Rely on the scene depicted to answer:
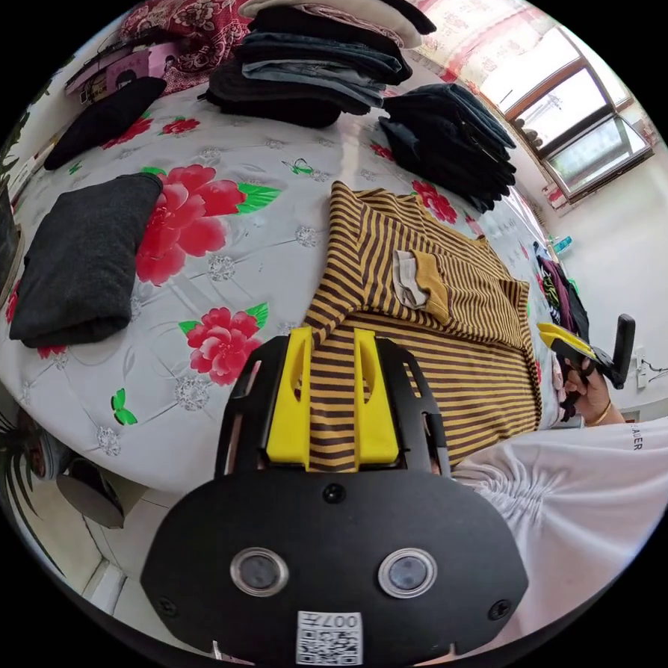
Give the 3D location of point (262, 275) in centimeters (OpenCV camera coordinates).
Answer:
(-8.4, -6.9, 23.6)

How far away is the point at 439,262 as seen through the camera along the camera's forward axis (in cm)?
33.0

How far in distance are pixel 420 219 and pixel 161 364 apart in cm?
47.8

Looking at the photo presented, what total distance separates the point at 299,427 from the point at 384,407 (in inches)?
1.29

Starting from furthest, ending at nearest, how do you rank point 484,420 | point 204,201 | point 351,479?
point 484,420
point 204,201
point 351,479

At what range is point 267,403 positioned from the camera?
3.02 inches

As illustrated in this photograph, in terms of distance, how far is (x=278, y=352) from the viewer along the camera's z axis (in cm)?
10.0

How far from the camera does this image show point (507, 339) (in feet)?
1.176

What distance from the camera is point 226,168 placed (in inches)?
9.71

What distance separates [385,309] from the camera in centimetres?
26.3

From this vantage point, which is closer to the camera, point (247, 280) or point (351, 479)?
point (351, 479)

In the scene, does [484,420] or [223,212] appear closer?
[223,212]

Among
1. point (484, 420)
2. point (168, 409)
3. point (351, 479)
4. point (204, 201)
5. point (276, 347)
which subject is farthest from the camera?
point (484, 420)

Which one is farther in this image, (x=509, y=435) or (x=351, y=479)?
(x=509, y=435)

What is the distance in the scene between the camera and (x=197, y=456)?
0.533ft

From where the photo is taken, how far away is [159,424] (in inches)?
6.17

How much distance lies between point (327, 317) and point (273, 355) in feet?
0.458

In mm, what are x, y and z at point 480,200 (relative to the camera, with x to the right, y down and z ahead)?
(470, -429, 498)

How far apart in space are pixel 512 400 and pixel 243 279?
1.795ft

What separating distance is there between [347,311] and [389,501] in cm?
21.0

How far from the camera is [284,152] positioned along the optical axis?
0.297m

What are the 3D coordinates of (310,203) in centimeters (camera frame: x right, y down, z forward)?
(-3.7, -19.8, 28.5)

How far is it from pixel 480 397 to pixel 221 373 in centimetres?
39.5
